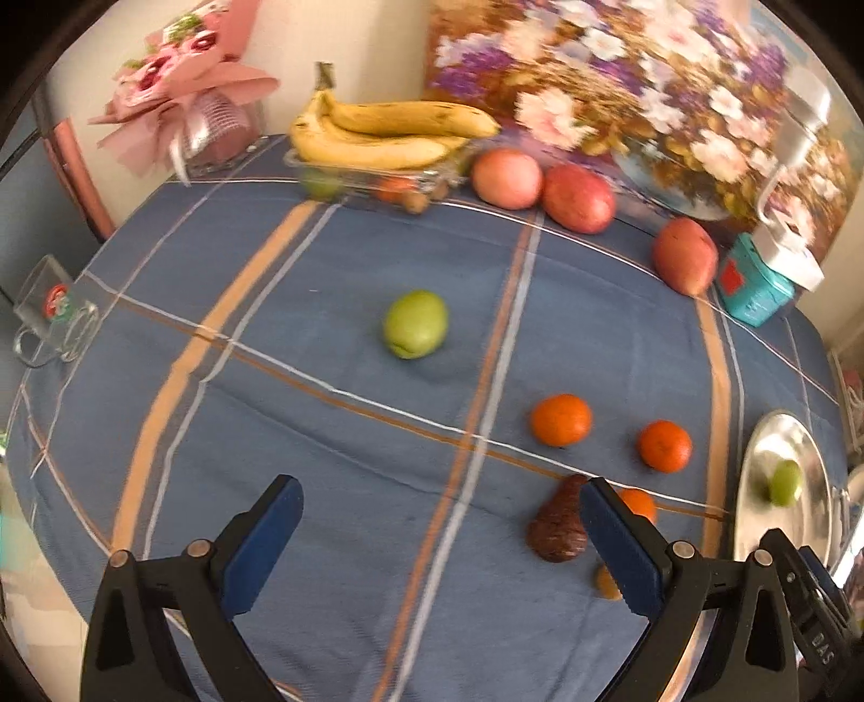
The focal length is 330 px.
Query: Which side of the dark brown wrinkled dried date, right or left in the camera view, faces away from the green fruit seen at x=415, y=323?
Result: Right.
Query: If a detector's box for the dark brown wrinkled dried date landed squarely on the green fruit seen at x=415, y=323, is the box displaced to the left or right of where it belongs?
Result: Left.
